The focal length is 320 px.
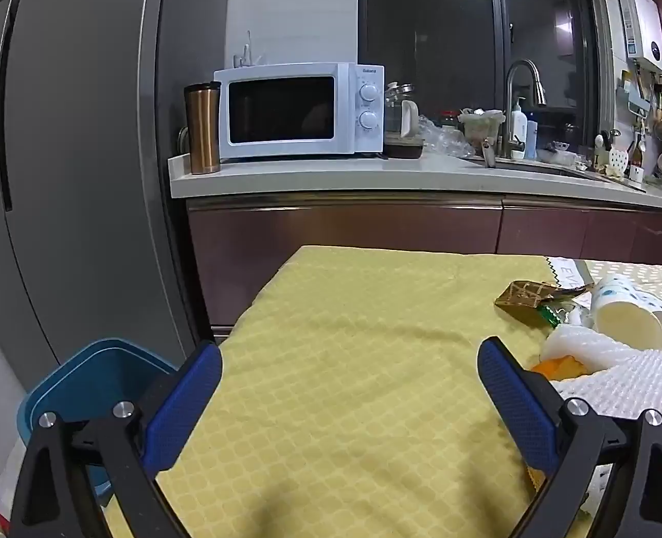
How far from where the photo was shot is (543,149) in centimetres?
109.1

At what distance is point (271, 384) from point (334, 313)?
0.366ft

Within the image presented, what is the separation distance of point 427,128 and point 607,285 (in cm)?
98.7

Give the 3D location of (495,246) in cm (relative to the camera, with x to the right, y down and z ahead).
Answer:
(40.4, -5.3, 70.7)

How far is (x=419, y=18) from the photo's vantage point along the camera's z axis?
98.4cm

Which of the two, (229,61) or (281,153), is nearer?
(281,153)

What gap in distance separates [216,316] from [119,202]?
0.371 meters

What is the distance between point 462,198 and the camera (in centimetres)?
66.3

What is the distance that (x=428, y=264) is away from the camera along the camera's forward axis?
0.417m

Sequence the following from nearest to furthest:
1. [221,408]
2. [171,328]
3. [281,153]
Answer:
[221,408]
[171,328]
[281,153]

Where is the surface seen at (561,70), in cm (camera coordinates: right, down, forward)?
(123.3, -105.2, 110.3)

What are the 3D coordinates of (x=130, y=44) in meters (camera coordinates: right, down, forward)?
(-0.386, -0.410, 0.390)

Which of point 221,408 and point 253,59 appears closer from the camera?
point 221,408

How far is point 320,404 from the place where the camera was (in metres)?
0.218

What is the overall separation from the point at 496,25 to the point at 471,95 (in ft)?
1.336

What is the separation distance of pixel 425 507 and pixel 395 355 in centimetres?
14.2

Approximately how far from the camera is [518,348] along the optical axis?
254mm

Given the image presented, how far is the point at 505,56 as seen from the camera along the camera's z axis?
105.7 centimetres

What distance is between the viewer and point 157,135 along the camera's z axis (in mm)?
547

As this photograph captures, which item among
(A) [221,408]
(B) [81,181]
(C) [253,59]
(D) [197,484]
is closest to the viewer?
(D) [197,484]

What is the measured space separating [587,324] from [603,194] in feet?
2.615

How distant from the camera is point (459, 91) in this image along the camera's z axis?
113.9 cm

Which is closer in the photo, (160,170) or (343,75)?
(160,170)
